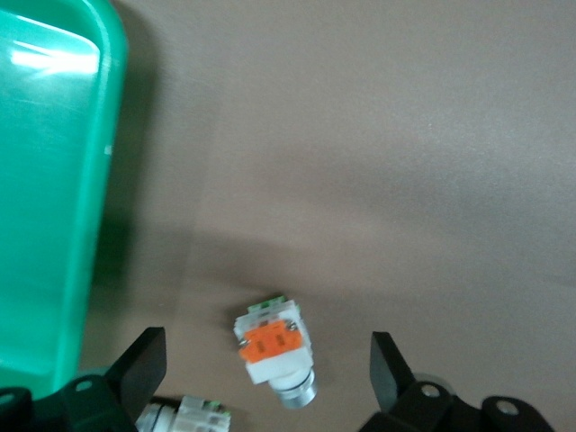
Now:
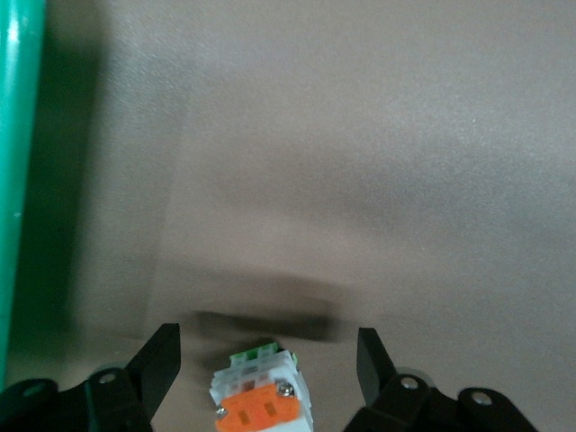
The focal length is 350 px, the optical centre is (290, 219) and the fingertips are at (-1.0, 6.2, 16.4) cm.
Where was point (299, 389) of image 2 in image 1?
[302, 327]
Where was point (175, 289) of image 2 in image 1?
[207, 254]
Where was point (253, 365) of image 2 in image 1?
[266, 311]
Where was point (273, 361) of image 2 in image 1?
[281, 307]
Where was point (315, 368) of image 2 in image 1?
[315, 319]
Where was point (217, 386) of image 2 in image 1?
[239, 326]
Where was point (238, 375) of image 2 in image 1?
[255, 318]
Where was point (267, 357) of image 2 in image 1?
[277, 305]
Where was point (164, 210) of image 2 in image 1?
[199, 193]
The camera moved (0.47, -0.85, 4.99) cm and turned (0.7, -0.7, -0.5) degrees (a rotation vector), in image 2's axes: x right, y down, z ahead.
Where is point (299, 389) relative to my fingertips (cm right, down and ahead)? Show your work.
Match in image 1: (302, 327)
Lens distortion: small
Corrected for the turn = (302, 327) rotated by (-0.7, 0.7, 0.5) degrees = (305, 332)
Parallax in y = 332 - 389 = -57 px
Pixels from centre = 332 - 219 = 113 px
Depth = (focal length * move down - pixels from centre * move ahead) / parallax = (350 * (-0.85) - 113 * 4.99) / (-57) = (-297.5 - 563.87) / (-57) = -861.37 / (-57) = 15.1 cm
Right of the camera = (x - centre x) * depth / focal length = (299 - 290) * 15.1 / 350 = 0.4 cm
Down from the camera = (y - centre y) * depth / focal length = (389 - 219) * 15.1 / 350 = 7.3 cm
Offset = (right, down, depth) - fingertips = (0.4, 7.3, 15.1) - (-1.0, 6.2, 16.4) = (1.4, 1.1, -1.3) cm
Between the fingers? maybe
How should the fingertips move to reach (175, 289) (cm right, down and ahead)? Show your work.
Match in image 1: (207, 254)
Lens distortion: small
Corrected for the turn = (207, 254) rotated by (-0.7, 0.7, 0.5) degrees = (211, 258)
Parallax in x = 211 - 175 = 36 px
Pixels from centre = 211 - 290 = -79 px
Depth = (focal length * move right - pixels from centre * move ahead) / parallax = (350 * 0.47 - (-79) * 4.99) / 36 = (164.5 - (-394.21)) / 36 = 558.71 / 36 = 15.5 cm
Right of the camera = (x - centre x) * depth / focal length = (175 - 290) * 15.5 / 350 = -5.1 cm
Down from the camera = (y - centre y) * depth / focal length = (289 - 219) * 15.5 / 350 = 3.1 cm
Offset = (right, down, depth) - fingertips = (-5.1, 3.1, 15.5) - (-1.0, 6.2, 16.4) = (-4.1, -3.1, -0.9) cm
Between the fingers? no
